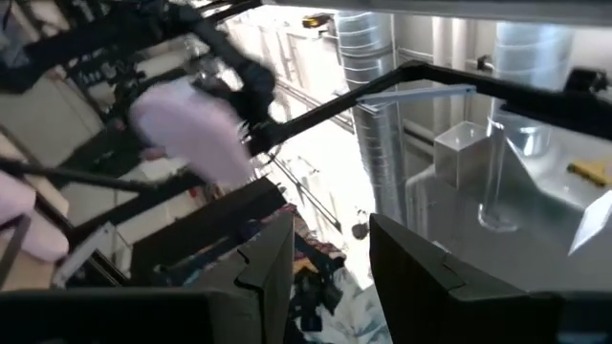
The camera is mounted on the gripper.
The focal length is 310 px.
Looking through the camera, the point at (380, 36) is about 2.37 m away.
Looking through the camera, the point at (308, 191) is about 4.54 m away.
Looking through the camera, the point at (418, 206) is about 2.57 m away.
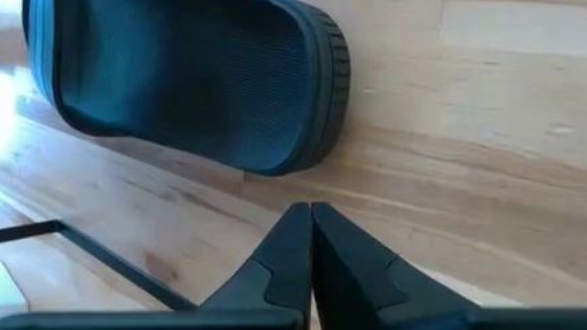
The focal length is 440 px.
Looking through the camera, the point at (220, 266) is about 0.25 m away.
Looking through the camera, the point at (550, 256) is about 0.16 m away.
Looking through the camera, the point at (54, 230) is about 0.35 m away.
